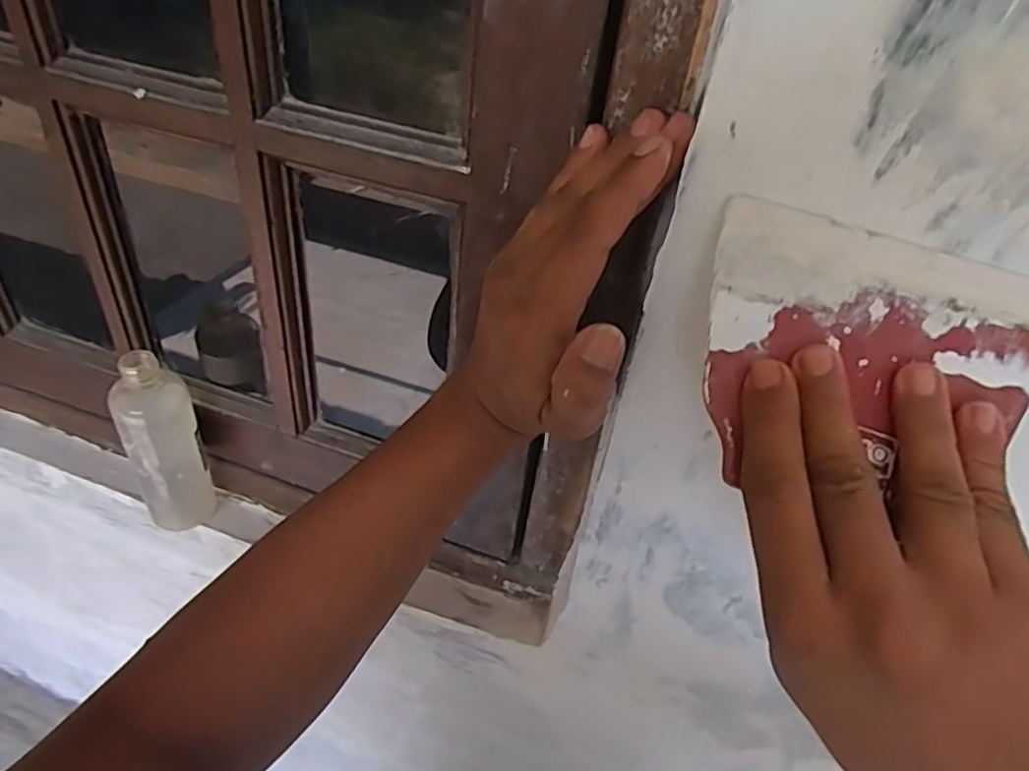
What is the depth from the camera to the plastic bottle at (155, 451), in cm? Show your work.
Edge pixels: (133, 350), (192, 528)
Real size parallel to the image plane ≈ 14.0 cm
Size in the image = sqrt((192 - 133)^2 + (528 - 350)^2) = 188 px
Focal length ≈ 650 px
Distance = focal length * real size / size in the image = 650 * 14.0 / 188 = 48.4 cm
